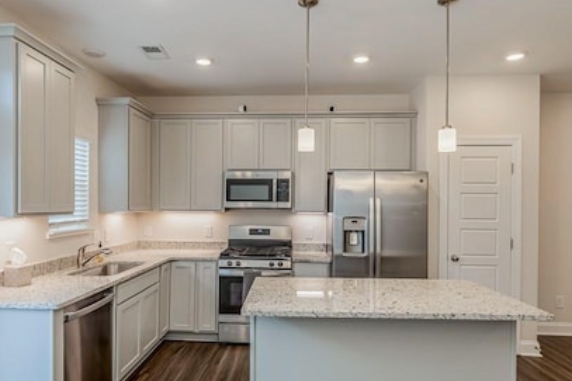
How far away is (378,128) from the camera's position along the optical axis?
14.8 ft

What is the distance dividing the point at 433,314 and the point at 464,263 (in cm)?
228

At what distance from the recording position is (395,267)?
390 centimetres

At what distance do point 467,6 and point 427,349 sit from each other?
7.43ft

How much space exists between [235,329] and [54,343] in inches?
87.1

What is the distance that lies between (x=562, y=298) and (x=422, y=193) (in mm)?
2389

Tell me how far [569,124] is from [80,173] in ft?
18.0

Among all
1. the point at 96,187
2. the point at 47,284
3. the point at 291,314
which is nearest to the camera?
the point at 291,314

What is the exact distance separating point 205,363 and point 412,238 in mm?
2380

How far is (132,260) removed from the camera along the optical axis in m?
3.81

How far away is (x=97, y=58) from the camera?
369cm

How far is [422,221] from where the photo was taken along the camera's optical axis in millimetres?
3912

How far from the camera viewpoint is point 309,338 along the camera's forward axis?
7.66 feet

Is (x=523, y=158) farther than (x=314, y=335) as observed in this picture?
Yes

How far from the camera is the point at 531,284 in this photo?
4.04 m

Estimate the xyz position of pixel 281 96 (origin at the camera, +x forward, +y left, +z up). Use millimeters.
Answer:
(4951, 59, 1178)

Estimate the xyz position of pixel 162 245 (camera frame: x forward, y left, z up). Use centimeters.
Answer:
(484, 157, -70)

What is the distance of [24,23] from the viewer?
292 cm

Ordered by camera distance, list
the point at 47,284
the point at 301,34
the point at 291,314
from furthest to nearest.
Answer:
the point at 301,34
the point at 47,284
the point at 291,314

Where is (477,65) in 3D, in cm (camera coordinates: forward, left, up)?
(382, -182, 119)

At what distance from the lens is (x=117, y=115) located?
159 inches

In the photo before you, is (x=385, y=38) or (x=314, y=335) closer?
(x=314, y=335)

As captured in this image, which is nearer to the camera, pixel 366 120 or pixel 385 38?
pixel 385 38
